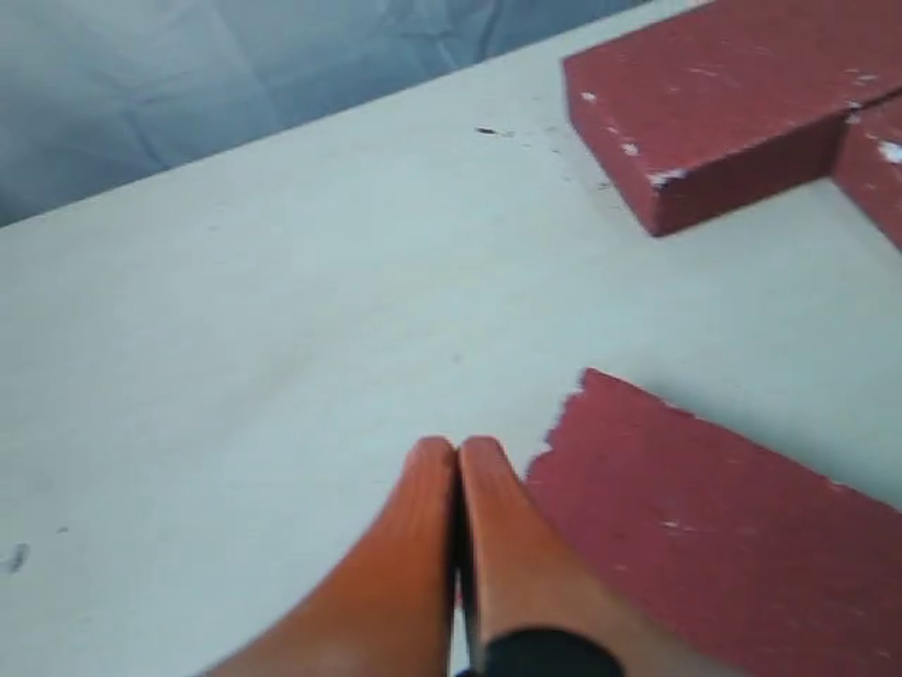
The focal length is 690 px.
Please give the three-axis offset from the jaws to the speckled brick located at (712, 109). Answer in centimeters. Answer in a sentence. 14.7 cm right, 3.8 cm up and 30.8 cm forward to get there.
